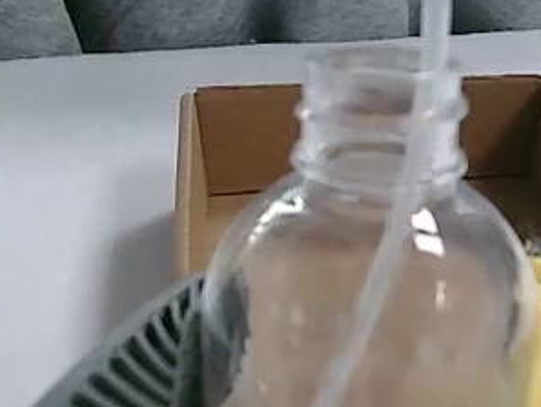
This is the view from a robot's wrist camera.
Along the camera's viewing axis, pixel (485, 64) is 18 inches out.
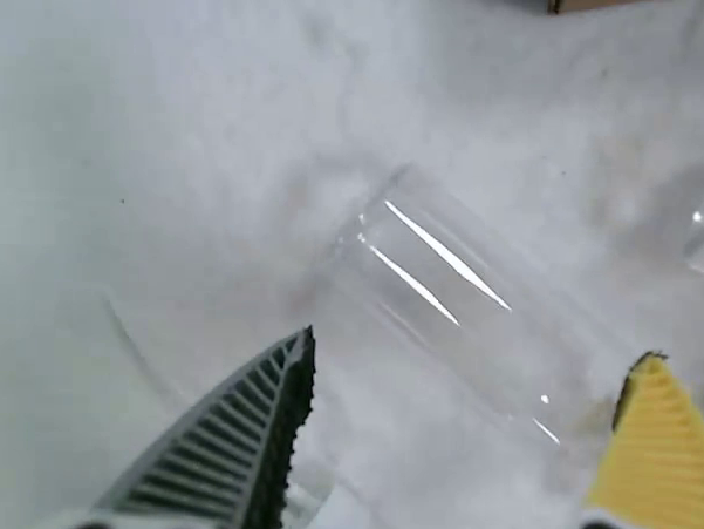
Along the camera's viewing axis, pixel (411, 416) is 7 inches out.
